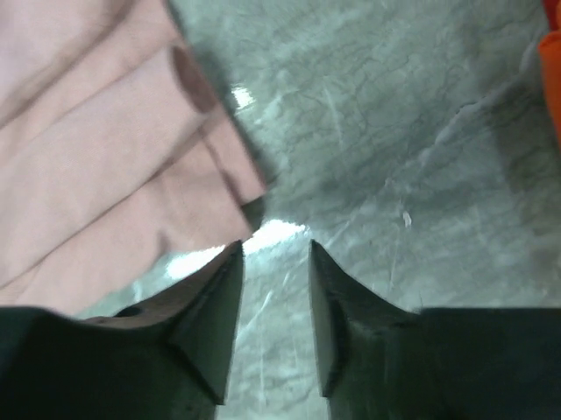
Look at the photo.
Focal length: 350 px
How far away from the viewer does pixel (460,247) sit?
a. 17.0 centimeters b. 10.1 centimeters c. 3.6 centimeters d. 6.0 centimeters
a
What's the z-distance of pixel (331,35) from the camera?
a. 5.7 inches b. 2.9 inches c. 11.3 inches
a
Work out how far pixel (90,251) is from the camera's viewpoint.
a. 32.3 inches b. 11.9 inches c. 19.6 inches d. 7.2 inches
d
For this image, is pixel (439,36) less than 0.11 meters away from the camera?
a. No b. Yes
a
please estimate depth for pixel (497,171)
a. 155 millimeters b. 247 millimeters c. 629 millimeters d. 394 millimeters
a
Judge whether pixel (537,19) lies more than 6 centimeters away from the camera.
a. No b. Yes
b
